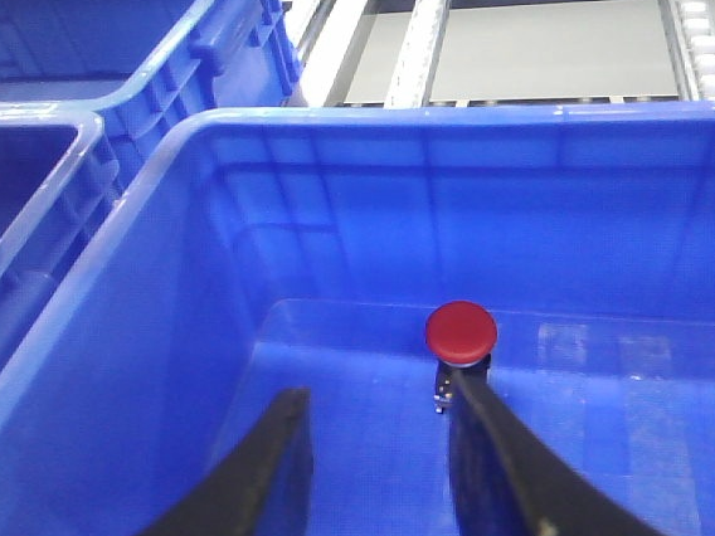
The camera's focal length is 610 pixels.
depth excess of the spot at pixel (636,330) over the spot at pixel (337,118):
5 centimetres.
the spot at pixel (574,155) camera depth:
30 centimetres.
far object the spot at pixel (210,195) vs the spot at pixel (95,282):
The spot at pixel (210,195).
depth at the spot at pixel (276,220):
39 centimetres.
est. distance the spot at pixel (276,220) to the spot at pixel (188,212):
6 centimetres.
estimated 3D distance, the spot at pixel (95,282) to the spot at pixel (337,118):
14 centimetres.
the spot at pixel (188,212) camera depth:
34 centimetres.
3D distance between the spot at pixel (636,330) and the spot at pixel (574,155):
14 centimetres.
